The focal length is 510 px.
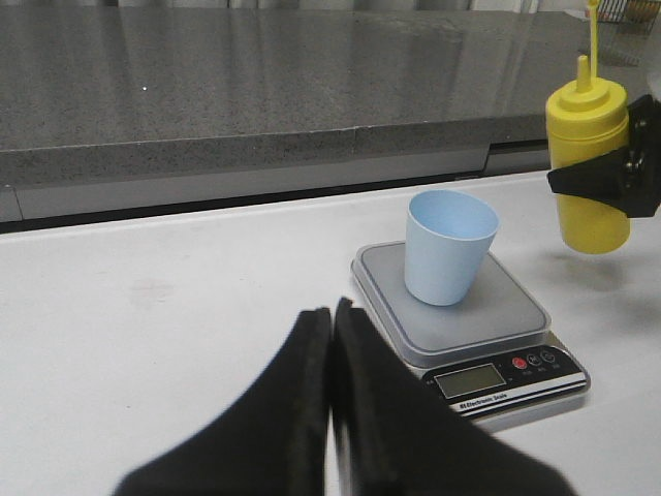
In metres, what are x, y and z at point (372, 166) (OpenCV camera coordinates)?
(0.054, -0.077, 0.666)

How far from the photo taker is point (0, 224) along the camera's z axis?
539mm

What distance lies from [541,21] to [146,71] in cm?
95.6

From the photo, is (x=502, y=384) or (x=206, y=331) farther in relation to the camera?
(x=206, y=331)

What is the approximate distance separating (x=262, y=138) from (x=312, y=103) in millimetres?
117

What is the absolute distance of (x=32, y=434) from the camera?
0.357m

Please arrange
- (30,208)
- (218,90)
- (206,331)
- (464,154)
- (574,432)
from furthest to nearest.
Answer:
(464,154) > (218,90) > (30,208) > (206,331) > (574,432)

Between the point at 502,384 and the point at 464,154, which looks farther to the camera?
the point at 464,154

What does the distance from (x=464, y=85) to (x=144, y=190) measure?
19.18 inches

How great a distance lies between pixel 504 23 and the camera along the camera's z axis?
45.79 inches

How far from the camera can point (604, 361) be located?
18.13 inches

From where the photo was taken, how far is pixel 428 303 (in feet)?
1.469

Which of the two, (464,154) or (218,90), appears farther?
(464,154)

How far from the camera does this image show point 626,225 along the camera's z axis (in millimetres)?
465

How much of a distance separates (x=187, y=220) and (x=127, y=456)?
28.7 centimetres

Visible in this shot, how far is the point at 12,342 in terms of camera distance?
0.421 m

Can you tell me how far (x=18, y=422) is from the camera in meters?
0.364

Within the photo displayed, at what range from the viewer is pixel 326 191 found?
664 millimetres

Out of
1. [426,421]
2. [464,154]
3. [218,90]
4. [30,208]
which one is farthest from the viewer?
[464,154]

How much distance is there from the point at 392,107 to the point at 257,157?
0.660 feet

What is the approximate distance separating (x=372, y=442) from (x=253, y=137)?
0.522m

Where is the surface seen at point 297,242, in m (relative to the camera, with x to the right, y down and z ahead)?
(-0.038, 0.019, 0.570)

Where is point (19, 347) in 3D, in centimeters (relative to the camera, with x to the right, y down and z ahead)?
(-25.6, 10.0, 41.8)
